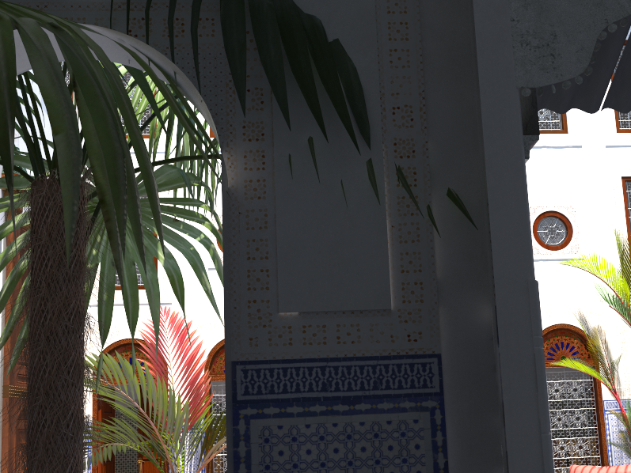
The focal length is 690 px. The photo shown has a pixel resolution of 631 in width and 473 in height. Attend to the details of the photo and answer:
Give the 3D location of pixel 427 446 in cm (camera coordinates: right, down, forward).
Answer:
(25, 47, 149)

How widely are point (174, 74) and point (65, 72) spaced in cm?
72

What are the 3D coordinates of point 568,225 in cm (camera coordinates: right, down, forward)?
(240, -10, 653)

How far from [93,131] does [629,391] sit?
598cm

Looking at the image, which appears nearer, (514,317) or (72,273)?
(514,317)

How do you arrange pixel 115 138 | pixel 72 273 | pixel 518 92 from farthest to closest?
pixel 72 273, pixel 518 92, pixel 115 138

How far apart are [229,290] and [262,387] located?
0.23 m

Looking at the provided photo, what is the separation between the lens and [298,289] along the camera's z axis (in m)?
1.57

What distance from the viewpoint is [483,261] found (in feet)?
5.33

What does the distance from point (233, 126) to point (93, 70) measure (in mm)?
416

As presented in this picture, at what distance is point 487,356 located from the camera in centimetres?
156

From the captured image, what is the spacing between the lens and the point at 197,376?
5210 millimetres

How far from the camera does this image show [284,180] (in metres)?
1.64

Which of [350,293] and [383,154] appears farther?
[383,154]

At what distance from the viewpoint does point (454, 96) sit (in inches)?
68.3

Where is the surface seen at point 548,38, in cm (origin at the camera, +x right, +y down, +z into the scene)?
(47, -40, 145)

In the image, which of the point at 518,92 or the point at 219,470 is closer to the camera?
the point at 518,92

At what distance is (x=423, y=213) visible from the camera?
164 centimetres

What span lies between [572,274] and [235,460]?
557 cm

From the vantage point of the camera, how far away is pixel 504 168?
1.37m

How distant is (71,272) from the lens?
1.93m

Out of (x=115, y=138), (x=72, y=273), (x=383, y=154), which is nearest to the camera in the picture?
(x=115, y=138)

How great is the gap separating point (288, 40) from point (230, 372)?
30.2 inches
